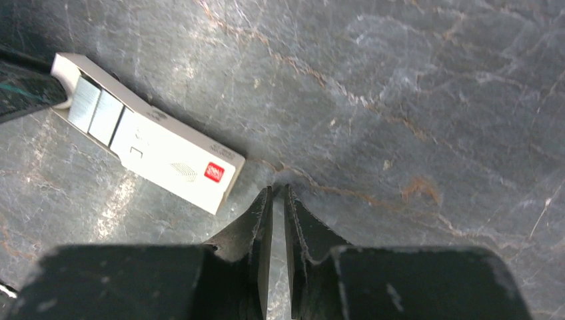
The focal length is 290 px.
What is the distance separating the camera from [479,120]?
0.122m

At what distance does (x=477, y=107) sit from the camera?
0.121 m

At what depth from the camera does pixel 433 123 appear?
0.126 meters

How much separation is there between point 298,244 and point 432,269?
0.169 ft

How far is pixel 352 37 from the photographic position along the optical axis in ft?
0.393

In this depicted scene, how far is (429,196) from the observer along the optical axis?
5.47 inches

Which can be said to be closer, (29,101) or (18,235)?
(29,101)

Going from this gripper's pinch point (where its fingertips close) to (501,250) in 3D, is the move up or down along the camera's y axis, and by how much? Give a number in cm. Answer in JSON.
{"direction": "down", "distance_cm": 2.8}

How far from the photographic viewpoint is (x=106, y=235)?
190mm

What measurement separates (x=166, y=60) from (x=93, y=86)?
3.7 centimetres

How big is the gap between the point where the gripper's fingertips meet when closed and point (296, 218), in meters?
0.050

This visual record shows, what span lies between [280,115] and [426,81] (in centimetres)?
6.5

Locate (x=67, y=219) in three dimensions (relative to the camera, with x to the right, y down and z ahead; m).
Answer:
(-0.143, 0.039, 0.191)

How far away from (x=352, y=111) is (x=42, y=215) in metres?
0.213

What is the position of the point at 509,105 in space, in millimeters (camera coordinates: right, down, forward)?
(95, -23, 118)

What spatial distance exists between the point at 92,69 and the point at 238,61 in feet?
0.242

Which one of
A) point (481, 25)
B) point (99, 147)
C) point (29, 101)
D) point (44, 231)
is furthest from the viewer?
point (44, 231)

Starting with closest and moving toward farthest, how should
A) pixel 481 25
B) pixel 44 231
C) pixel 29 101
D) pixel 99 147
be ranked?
pixel 481 25, pixel 29 101, pixel 99 147, pixel 44 231

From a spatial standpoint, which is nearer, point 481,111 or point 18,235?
point 481,111

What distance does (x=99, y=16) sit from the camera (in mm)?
136

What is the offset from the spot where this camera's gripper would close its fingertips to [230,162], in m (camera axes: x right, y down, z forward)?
(-0.022, -0.016, -0.014)

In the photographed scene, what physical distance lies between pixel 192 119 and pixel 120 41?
0.050 meters

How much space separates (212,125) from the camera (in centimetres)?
14.6

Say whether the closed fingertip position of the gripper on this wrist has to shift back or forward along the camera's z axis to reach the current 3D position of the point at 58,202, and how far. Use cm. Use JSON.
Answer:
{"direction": "forward", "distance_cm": 3.7}

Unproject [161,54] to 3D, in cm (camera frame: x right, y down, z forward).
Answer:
(-5.7, -5.1, 13.7)

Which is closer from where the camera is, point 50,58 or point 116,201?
point 50,58

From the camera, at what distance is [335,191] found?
14.7 cm
